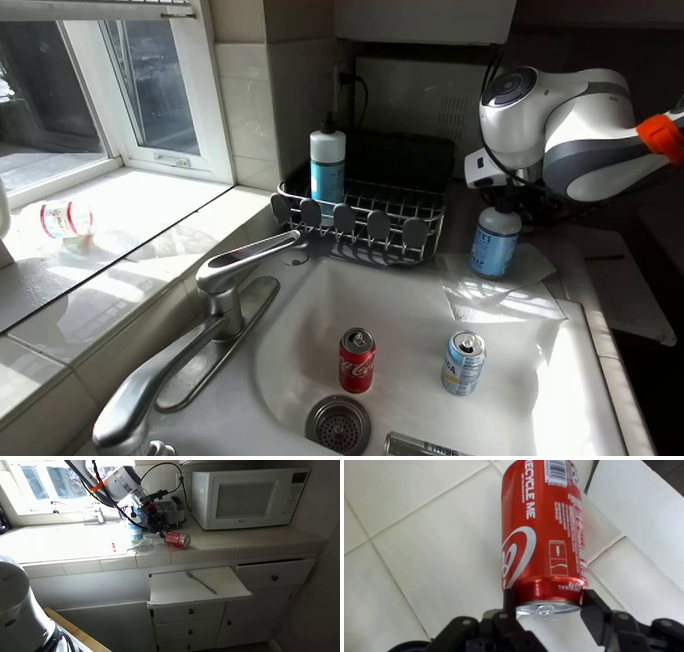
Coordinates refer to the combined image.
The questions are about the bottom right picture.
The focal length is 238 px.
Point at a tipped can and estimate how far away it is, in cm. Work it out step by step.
Pixel: (543, 531)
Edges: (501, 537), (583, 537)
Size in pixels = 583 - 501 = 82 px
Physical size: about 6.0 cm
Depth = focal length * physical size / size in pixels = 238 * 6.0 / 82 = 17.4 cm
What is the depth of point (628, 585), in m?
0.22
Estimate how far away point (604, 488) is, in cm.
36.1
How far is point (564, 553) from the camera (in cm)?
15.8
